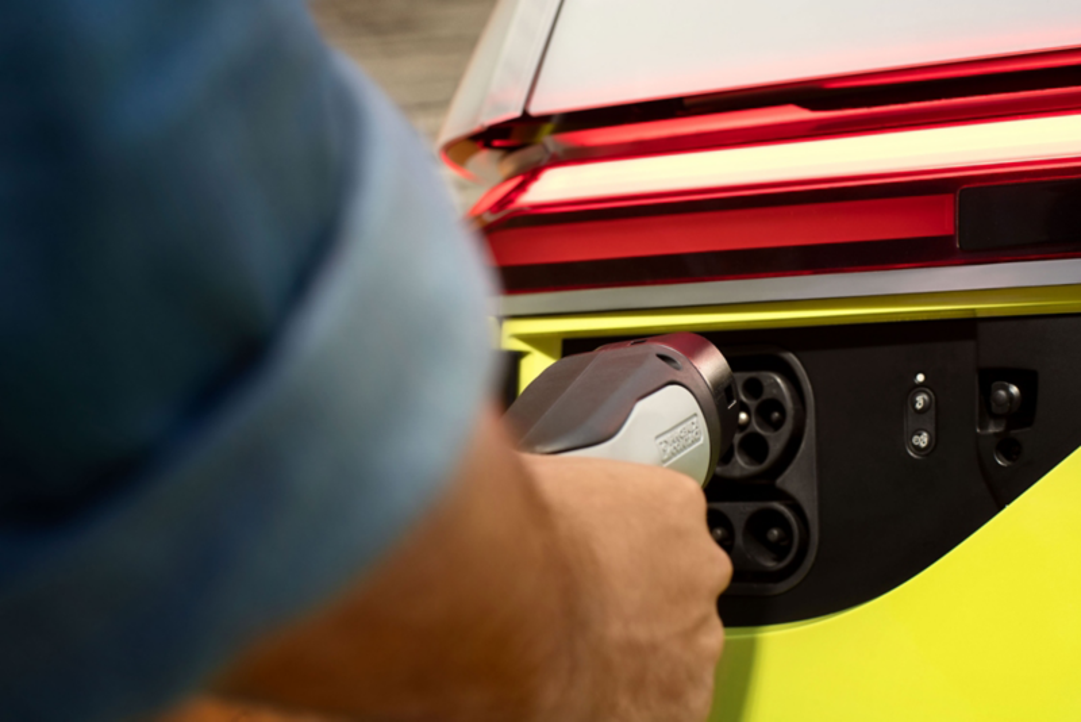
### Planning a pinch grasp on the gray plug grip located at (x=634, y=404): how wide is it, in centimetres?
Around 6.8cm, I'd say.

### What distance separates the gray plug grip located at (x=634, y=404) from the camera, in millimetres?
I'd estimate 849mm.

